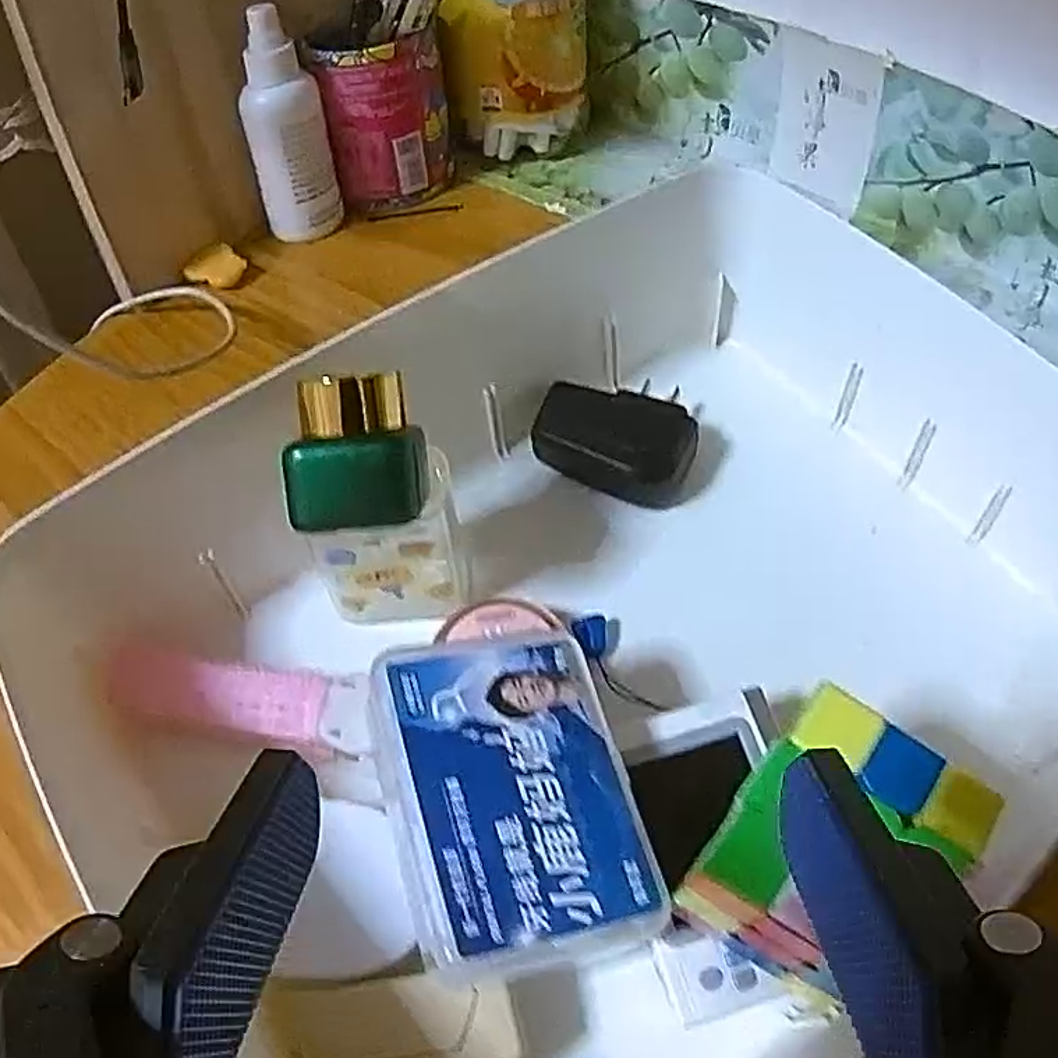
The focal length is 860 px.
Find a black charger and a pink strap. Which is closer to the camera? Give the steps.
Black charger: pixel (618, 445), depth: about 31.1 cm
Pink strap: pixel (234, 700), depth: about 25.5 cm
Compare the depths: 25.5 < 31.1
Answer: pink strap
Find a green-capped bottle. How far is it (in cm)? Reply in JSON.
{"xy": [374, 505], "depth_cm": 23.2}
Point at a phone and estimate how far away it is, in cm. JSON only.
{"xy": [687, 791], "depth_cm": 23.3}
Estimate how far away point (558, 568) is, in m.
0.308
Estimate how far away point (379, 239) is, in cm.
43.5
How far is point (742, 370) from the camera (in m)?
0.361
